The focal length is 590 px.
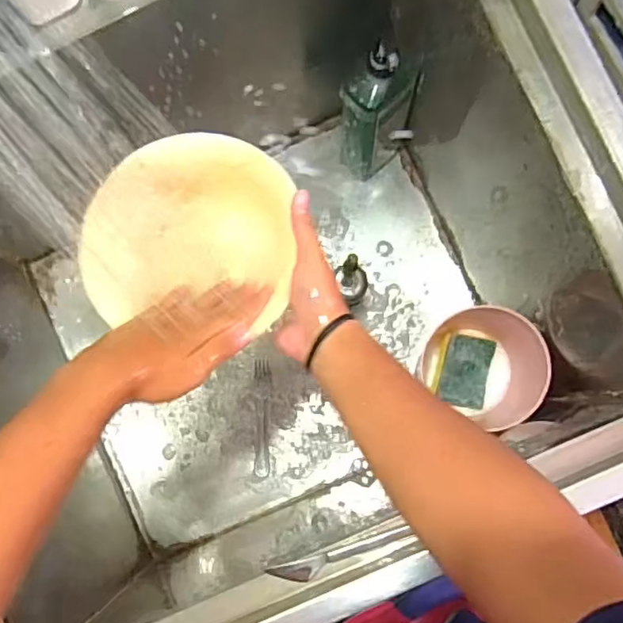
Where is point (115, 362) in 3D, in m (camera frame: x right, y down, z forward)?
(-0.143, 0.040, 0.416)

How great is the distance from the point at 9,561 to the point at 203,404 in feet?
1.85

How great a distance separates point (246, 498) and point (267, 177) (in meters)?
0.51

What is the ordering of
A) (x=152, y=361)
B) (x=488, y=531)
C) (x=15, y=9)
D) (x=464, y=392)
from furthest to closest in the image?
(x=464, y=392), (x=15, y=9), (x=152, y=361), (x=488, y=531)

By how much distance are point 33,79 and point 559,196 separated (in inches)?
19.85

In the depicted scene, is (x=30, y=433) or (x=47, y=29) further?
(x=47, y=29)

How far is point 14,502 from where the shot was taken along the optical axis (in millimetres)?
322

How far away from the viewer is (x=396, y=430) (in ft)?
1.32

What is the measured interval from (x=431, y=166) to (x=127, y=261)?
518 millimetres

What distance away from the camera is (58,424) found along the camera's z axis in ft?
1.21

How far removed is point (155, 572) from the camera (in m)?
0.81

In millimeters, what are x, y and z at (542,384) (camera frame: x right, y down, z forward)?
(270, 92, 694)

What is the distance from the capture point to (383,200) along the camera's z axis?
3.001ft

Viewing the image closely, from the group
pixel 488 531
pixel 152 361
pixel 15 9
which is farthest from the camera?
pixel 15 9

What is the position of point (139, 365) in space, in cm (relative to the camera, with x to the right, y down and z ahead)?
(-12.6, 4.2, 41.9)

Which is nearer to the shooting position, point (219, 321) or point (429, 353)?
point (219, 321)

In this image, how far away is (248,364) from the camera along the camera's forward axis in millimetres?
872

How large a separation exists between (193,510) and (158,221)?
1.559ft

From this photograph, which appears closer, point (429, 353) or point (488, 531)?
point (488, 531)

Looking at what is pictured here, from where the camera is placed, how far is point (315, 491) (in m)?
0.86

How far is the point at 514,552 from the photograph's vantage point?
320 mm

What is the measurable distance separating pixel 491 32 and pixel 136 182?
0.34 metres

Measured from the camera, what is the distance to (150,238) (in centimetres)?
56.2
